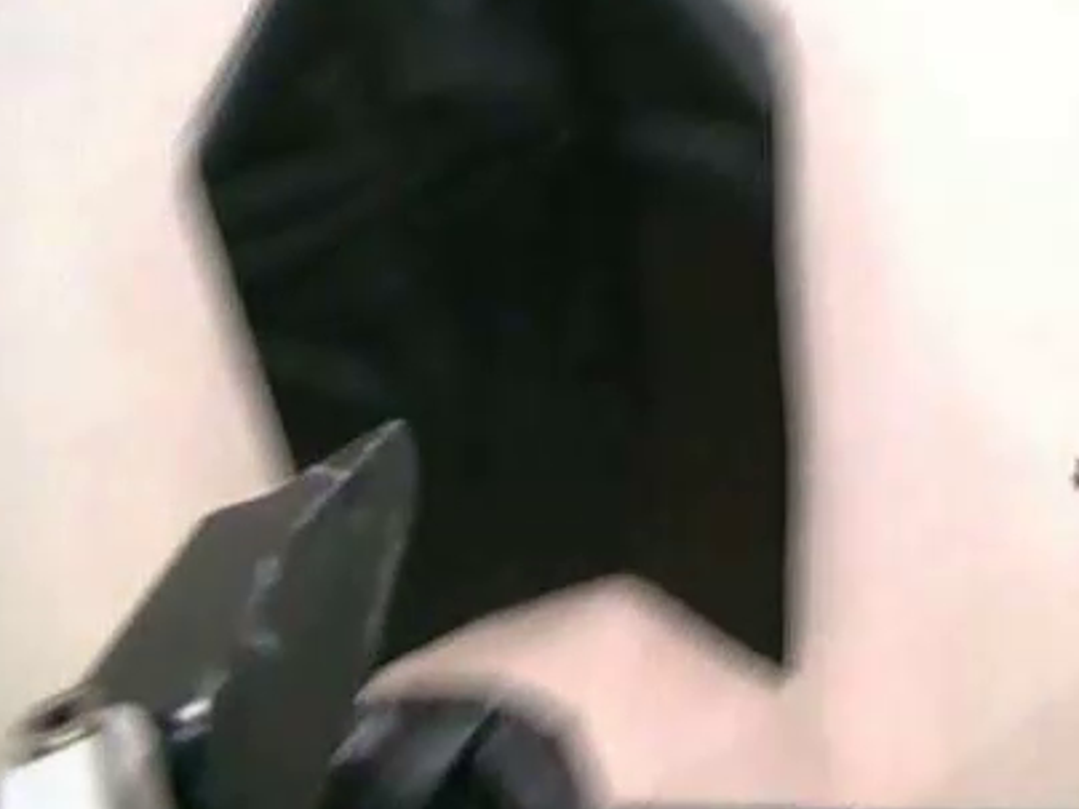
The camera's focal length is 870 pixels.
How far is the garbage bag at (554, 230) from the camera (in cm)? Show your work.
Real span ~ 26.0 cm
Opposite edges: (223, 243), (775, 222)
Span in the image = sqrt((775 - 223)**2 + (243 - 222)**2) = 552 px
Depth = focal length * real span / span in the image = 870 * 26.0 / 552 = 41.0 cm
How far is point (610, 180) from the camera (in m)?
0.404
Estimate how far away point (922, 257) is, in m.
0.444
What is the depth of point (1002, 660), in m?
0.539
